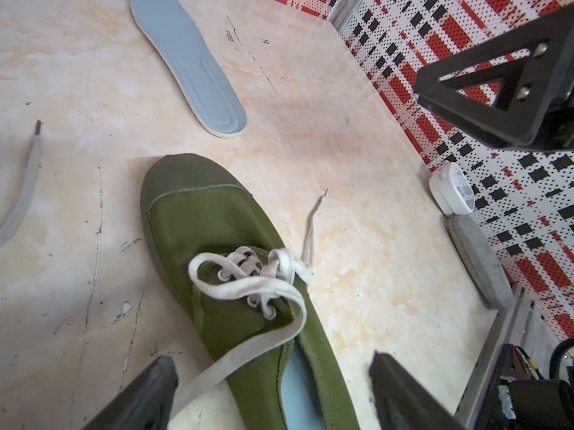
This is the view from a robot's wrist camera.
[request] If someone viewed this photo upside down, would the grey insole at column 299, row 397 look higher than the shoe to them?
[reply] yes
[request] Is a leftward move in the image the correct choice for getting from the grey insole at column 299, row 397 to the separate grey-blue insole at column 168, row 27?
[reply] yes
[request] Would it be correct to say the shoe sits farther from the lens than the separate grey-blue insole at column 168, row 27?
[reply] no
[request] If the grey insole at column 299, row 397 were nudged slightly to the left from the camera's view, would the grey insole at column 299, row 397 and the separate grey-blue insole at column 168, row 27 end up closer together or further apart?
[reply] closer together
